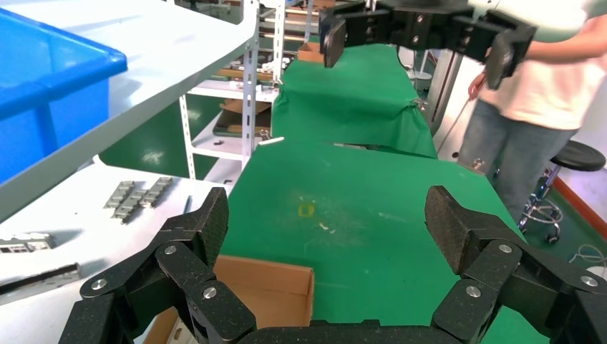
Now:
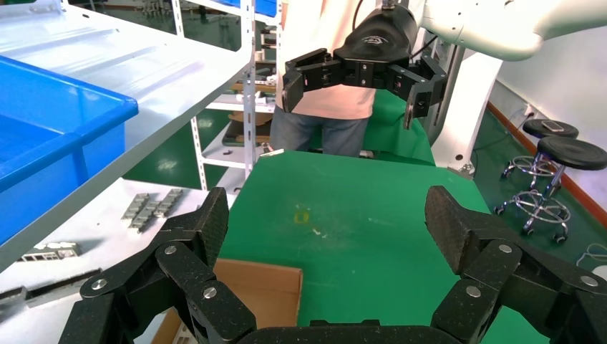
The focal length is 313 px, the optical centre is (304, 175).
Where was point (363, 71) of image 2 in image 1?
[418, 25]
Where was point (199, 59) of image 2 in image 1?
[194, 31]
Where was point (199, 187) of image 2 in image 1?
[188, 176]
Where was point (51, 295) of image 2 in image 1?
[18, 294]
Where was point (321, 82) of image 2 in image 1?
[363, 37]
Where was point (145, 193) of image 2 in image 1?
[130, 181]
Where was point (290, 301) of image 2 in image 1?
[297, 304]
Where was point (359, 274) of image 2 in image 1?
[373, 274]
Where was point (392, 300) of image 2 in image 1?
[412, 304]
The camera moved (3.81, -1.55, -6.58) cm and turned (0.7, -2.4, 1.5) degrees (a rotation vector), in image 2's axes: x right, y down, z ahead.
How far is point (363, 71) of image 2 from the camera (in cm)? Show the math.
In image 1: (418, 25)
Lens distortion: small
Without the rotation = (418, 25) rotated by (-0.7, 2.4, -1.5) degrees = (428, 24)
Shift in x = 428 − 363 = 65 px
Pixels from centre = 428 − 304 = 124 px
Depth = (focal length × move right − pixels from centre × move ahead) / shift = (313 × 3.81 − 124 × (-6.58)) / 65 = (1192.53 − (-815.92)) / 65 = 2008.45 / 65 = 30.9 cm
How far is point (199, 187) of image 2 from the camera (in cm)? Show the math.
In image 1: (188, 176)
Lens distortion: small
Without the rotation = (188, 176) rotated by (-0.7, 2.4, -1.5) degrees = (203, 183)
Shift in x = 203 − 199 = 4 px, too small to triangulate
Depth by eye ≈ 203.4 cm
